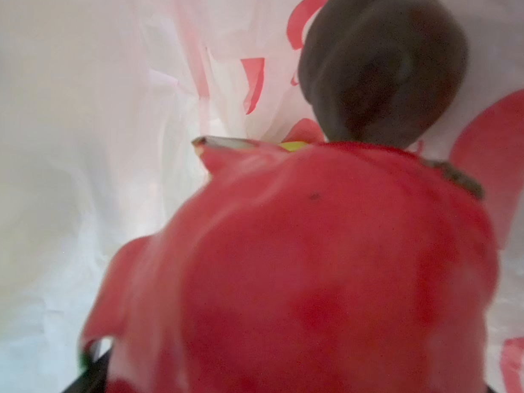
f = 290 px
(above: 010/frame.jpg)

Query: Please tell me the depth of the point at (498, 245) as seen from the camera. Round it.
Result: 11 cm
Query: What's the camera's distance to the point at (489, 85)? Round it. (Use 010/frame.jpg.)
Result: 10 cm
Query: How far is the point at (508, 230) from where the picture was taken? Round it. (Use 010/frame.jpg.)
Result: 11 cm
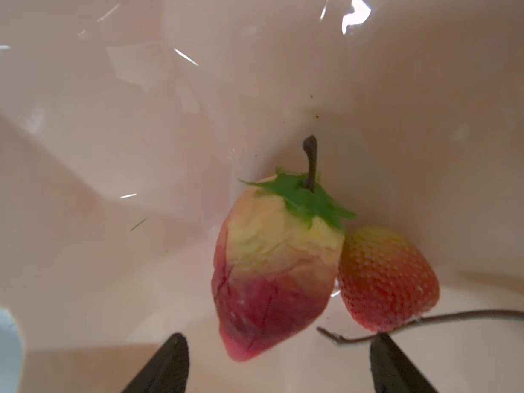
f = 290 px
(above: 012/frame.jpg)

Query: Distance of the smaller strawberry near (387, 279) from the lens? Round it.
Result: 11 cm
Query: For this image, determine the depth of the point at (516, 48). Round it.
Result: 8 cm
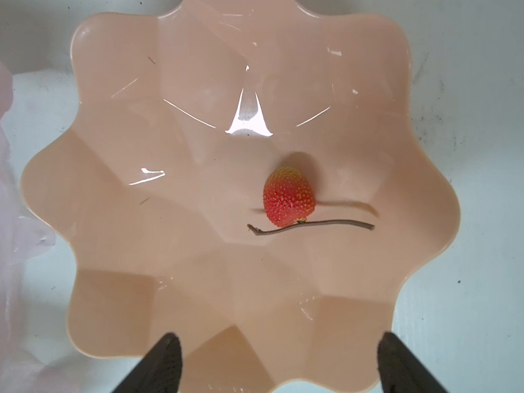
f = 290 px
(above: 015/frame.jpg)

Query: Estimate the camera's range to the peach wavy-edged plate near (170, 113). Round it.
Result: 22 cm
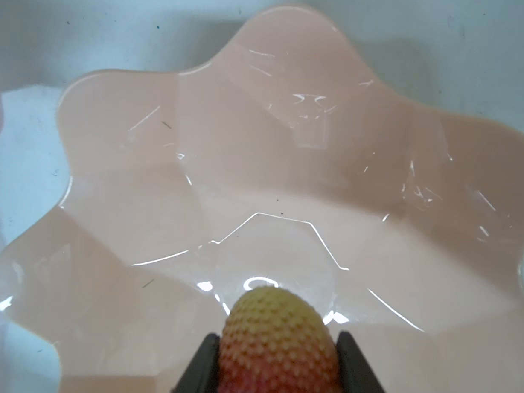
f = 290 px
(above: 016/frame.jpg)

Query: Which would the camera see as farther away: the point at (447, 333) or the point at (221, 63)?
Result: the point at (447, 333)
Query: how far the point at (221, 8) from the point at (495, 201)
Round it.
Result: 17 cm
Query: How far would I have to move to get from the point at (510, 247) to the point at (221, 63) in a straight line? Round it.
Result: 14 cm
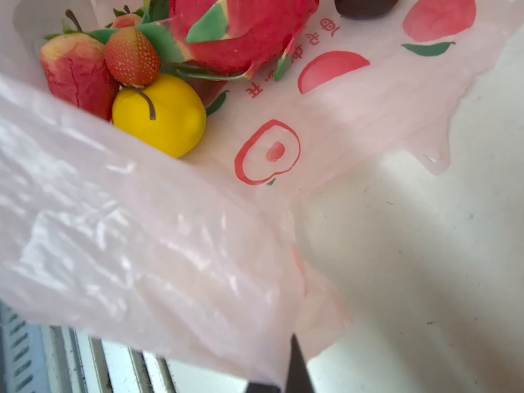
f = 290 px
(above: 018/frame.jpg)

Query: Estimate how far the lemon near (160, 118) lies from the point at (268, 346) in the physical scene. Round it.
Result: 18 cm
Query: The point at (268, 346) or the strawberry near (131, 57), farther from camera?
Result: the strawberry near (131, 57)
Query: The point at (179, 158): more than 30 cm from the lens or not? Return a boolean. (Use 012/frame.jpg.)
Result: false
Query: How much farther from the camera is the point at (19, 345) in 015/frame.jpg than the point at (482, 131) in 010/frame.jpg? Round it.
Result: 17 cm
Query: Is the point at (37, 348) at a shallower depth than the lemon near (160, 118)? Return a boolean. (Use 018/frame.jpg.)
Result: false
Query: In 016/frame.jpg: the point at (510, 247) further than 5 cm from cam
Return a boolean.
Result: true
